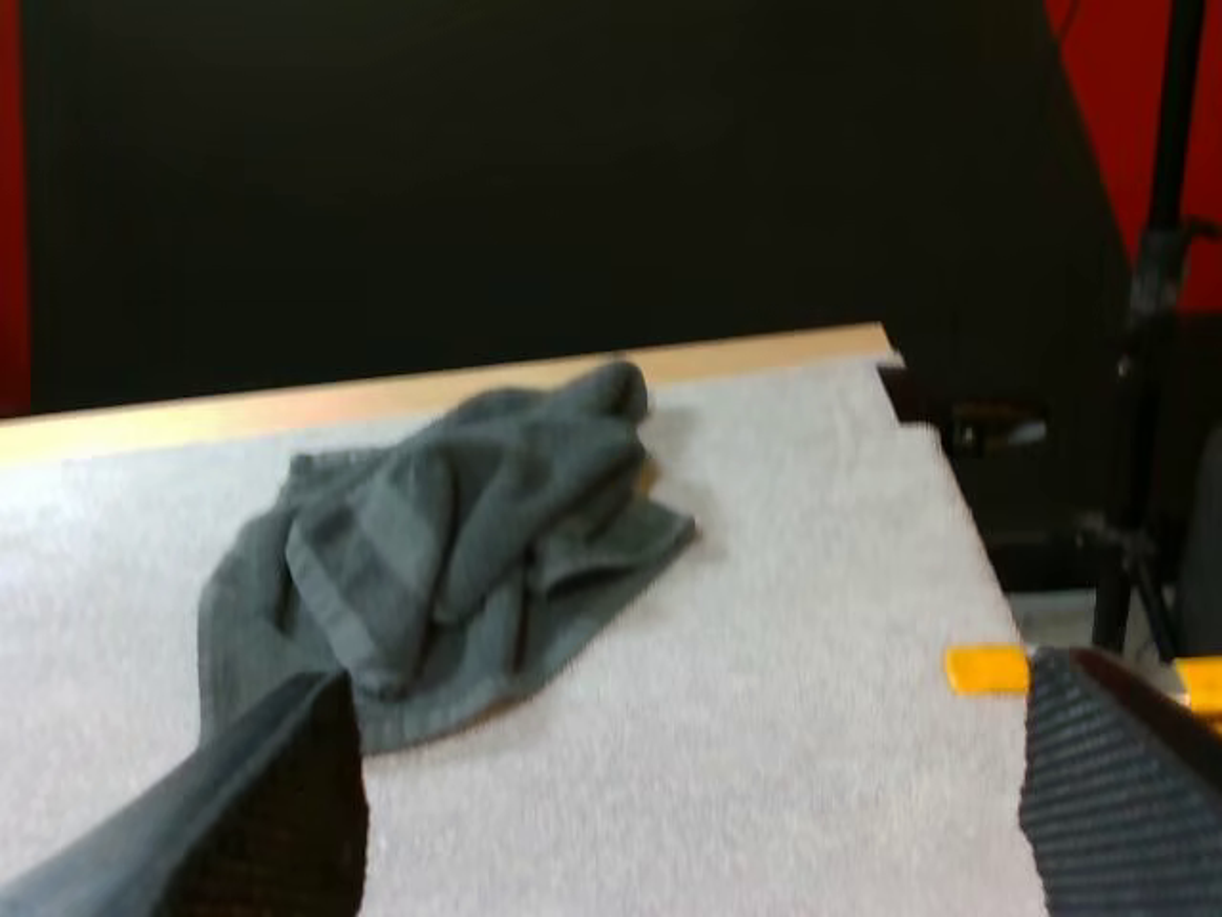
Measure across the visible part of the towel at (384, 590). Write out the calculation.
Physical size ~ 23.5 cm
Edge pixels: (200, 653), (648, 501)
Apparent size = sqrt((648 - 200)**2 + (653 - 501)**2) = 473 px
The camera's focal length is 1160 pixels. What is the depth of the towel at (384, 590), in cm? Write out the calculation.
Depth = focal length * physical size / apparent size = 1160 * 23.5 / 473 = 57.6 cm
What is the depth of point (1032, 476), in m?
1.316
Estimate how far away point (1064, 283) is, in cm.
123.0
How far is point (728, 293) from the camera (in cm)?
124.2
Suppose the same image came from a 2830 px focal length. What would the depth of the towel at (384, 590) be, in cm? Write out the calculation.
Depth = focal length * physical size / apparent size = 2830 * 23.5 / 473 = 140.6 cm
